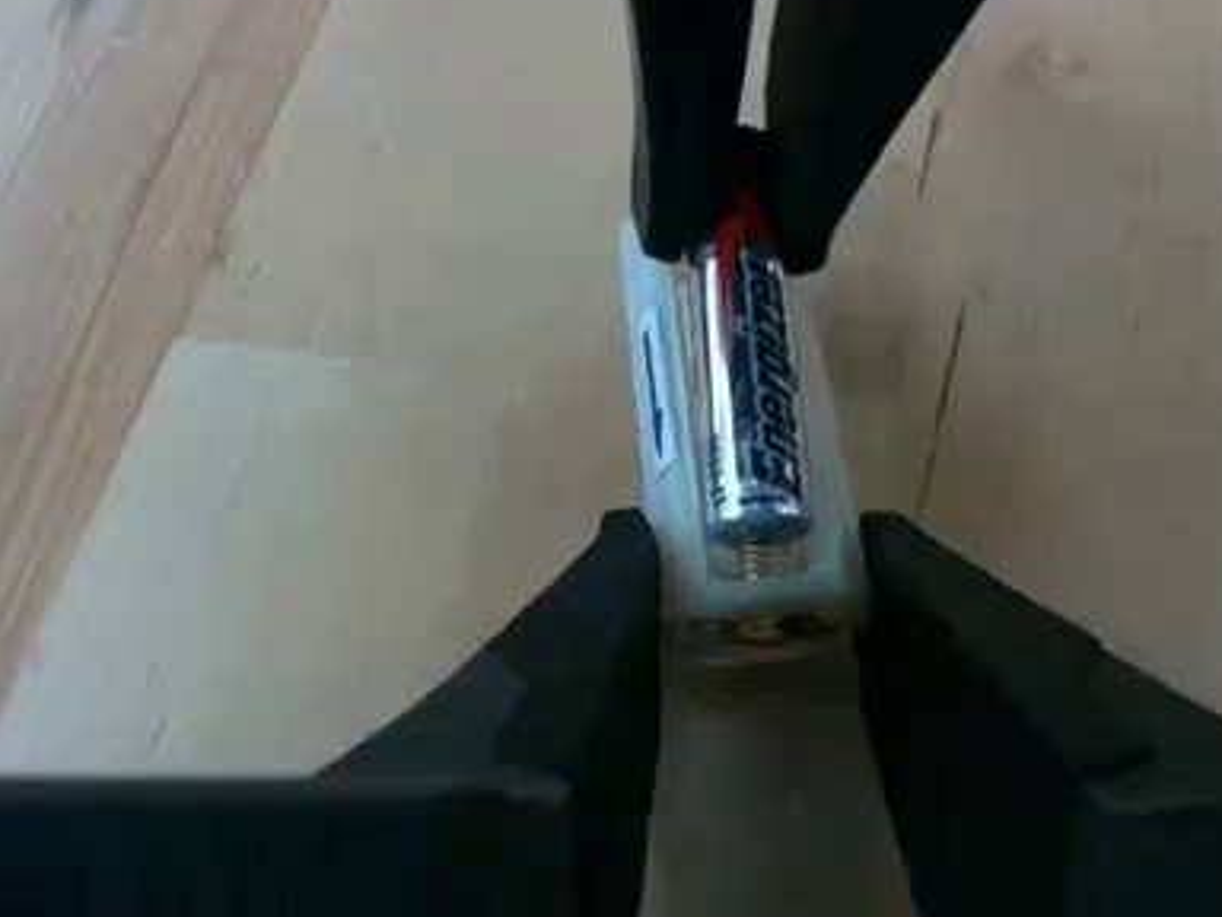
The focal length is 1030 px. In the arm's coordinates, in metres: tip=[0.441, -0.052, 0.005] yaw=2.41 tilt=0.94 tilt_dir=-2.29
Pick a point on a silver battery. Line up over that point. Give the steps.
Silver battery: pixel (755, 402)
Going straight down, the gripper lands at: (759, 557)
Gap right in the picture ≈ 0.000 m
Gap up in the picture ≈ 0.006 m
Picture right, in the arm's axes = (cos(yaw), sin(yaw)) = (cos(2.41), sin(2.41)) = (-0.744, 0.668)
Picture up, in the arm's axes = (-sin(yaw), cos(yaw)) = (-0.668, -0.744)
Move = gap right × picture right + gap up × picture up = 0.000 × (-0.744, 0.668) + 0.006 × (-0.668, -0.744) = (-0.004, -0.004) m
Target = tip + move = (0.441, -0.052) + (-0.004, -0.004) = (0.437, -0.056) m
Distance to move = √((-0.004)² + (-0.004)²) = 0.006 m
Lined up already (within 0.02 m)? 0.006 < 0.02, so yes
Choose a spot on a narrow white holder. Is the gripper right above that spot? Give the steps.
Narrow white holder: pixel (657, 409)
Going straight down, the gripper lands at: (759, 557)
Gap right in the picture ≈ -0.011 m
Gap up in the picture ≈ 0.010 m
Picture right, in the arm's axes = (cos(yaw), sin(yaw)) = (cos(2.41), sin(2.41)) = (-0.744, 0.668)
Picture up, in the arm's axes = (-sin(yaw), cos(yaw)) = (-0.668, -0.744)
Move = gap right × picture right + gap up × picture up = -0.011 × (-0.744, 0.668) + 0.010 × (-0.668, -0.744) = (0.002, -0.015) m
Target = tip + move = (0.441, -0.052) + (0.002, -0.015) = (0.443, -0.067) m
Distance to move = √(0.002² + (-0.015)²) = 0.015 m
Lined up (within 0.02 m)? 0.015 < 0.02, so yes
